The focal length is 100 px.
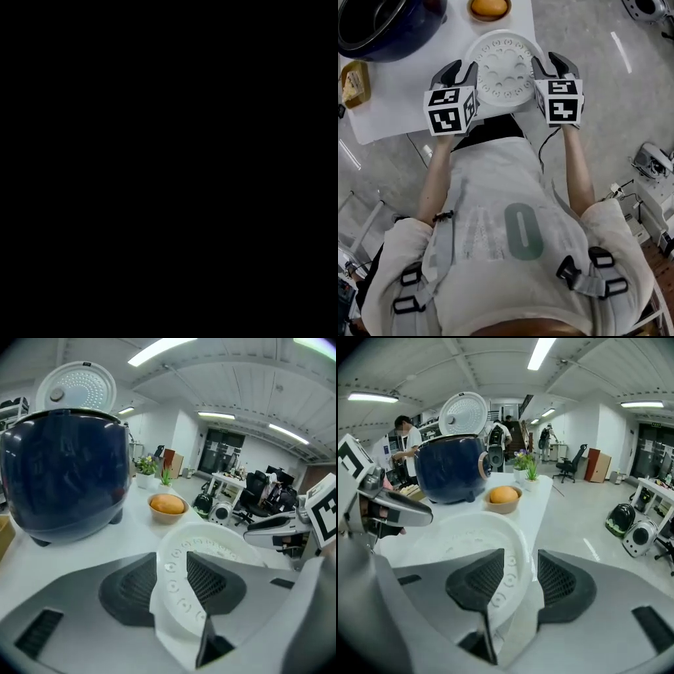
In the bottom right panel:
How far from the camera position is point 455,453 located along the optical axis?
0.257 metres

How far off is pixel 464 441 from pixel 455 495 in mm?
171

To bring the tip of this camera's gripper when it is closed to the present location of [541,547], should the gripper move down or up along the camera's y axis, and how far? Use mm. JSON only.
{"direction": "down", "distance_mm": 396}

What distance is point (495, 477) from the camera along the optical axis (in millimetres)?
588

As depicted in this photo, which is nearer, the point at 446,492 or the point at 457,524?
the point at 457,524

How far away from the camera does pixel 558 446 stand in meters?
3.173

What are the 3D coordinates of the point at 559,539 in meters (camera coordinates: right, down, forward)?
(0.598, 0.387, 0.995)

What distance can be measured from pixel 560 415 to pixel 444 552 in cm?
527.4

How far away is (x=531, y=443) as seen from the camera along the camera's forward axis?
417.9 centimetres

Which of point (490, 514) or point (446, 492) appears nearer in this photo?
point (490, 514)

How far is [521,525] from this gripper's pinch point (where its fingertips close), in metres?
0.133

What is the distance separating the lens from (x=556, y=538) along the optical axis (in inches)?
39.73

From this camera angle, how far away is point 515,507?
278mm

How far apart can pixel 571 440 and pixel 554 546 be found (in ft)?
12.470

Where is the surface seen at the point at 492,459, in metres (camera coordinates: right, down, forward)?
(-0.299, -1.005, 2.055)

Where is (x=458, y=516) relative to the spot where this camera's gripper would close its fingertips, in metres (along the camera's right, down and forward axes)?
(-0.117, -0.026, 0.111)

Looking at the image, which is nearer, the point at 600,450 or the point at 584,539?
the point at 584,539

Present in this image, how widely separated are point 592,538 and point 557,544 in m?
0.465

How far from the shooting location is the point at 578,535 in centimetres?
97.6

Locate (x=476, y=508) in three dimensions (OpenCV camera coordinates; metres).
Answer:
(-0.096, 0.008, 0.325)

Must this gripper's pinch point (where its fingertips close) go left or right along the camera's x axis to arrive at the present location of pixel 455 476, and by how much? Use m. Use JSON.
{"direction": "left", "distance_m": 0.165}

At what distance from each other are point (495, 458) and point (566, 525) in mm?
1901

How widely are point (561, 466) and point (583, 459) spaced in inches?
30.45

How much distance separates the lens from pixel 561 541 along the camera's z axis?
3.146 feet

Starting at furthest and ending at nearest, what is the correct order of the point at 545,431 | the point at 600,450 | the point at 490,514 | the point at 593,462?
the point at 545,431 → the point at 593,462 → the point at 600,450 → the point at 490,514

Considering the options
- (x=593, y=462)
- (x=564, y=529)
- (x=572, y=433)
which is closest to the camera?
(x=564, y=529)

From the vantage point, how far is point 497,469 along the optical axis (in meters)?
2.342
